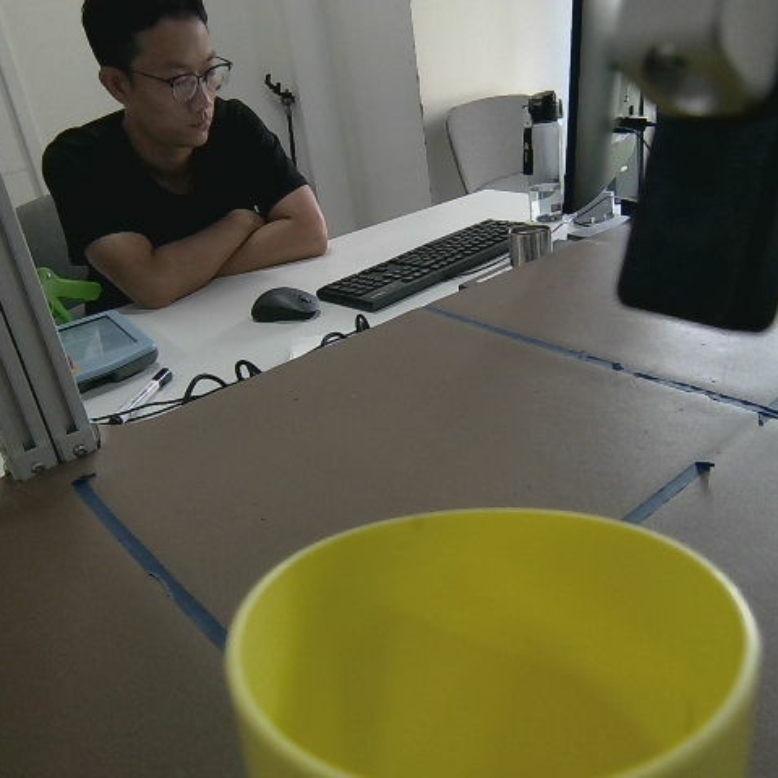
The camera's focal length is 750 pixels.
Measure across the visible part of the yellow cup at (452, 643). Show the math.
Physical size ≈ 7.7 cm
Edges: (229, 643), (759, 643)
Size in pixels = 759 - 229 = 530 px
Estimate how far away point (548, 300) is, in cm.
81.3
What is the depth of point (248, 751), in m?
0.098
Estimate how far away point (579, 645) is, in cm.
14.0
